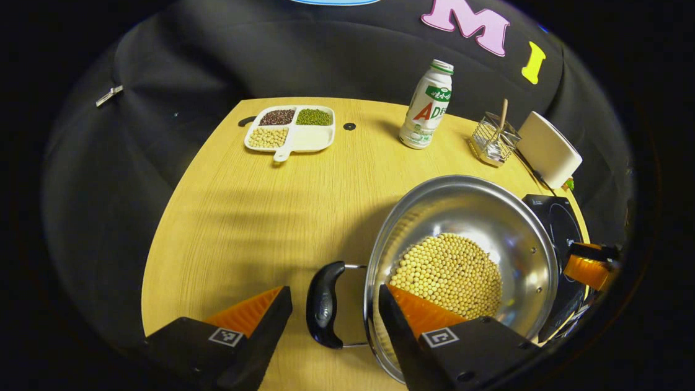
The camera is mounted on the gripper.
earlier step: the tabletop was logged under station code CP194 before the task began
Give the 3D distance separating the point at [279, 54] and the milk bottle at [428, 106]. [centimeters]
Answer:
about 40.2 centimeters
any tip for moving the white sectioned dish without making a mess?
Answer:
keep it level so nothing spills
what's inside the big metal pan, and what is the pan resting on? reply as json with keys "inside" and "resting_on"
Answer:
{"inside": "round yellowish beans", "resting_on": "wooden table"}
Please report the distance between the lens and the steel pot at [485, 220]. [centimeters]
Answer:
about 22.9 centimeters
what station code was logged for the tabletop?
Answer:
CP194
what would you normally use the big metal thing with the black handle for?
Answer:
cooking food
